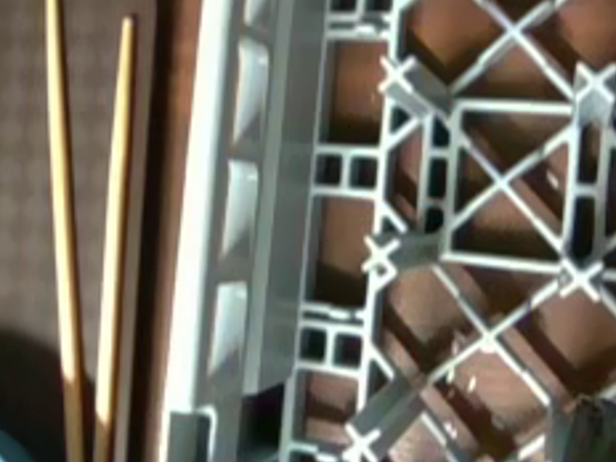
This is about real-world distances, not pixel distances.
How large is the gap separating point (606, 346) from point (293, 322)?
0.108 metres

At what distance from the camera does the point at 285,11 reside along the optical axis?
29.5 centimetres

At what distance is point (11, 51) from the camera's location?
38.1cm

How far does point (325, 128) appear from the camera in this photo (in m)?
0.335

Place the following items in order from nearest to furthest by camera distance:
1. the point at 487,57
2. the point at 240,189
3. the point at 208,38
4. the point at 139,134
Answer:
1. the point at 208,38
2. the point at 240,189
3. the point at 487,57
4. the point at 139,134

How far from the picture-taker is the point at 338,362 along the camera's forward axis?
1.091 feet

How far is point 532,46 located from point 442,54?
3.5 cm

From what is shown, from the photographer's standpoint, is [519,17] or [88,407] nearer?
[519,17]

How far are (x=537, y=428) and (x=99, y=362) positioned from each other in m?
0.174

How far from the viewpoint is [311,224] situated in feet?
1.098

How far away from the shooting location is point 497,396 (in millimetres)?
327

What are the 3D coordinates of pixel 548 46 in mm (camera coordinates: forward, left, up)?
(321, -85, 67)

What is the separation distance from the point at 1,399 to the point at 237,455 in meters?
0.139

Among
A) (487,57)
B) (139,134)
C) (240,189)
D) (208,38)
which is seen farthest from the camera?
(139,134)

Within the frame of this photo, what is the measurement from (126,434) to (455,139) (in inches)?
7.12

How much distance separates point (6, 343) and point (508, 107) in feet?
0.782

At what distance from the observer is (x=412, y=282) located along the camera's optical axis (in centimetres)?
33.1

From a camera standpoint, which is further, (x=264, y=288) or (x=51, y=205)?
(x=51, y=205)

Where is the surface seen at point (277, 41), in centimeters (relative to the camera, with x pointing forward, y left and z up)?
(29.3, 1.1, 6.5)

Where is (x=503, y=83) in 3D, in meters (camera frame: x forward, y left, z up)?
(0.322, -0.069, 0.054)

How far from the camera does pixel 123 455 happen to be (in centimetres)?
36.3

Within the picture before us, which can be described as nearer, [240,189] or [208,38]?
[208,38]

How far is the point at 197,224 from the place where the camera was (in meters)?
0.256
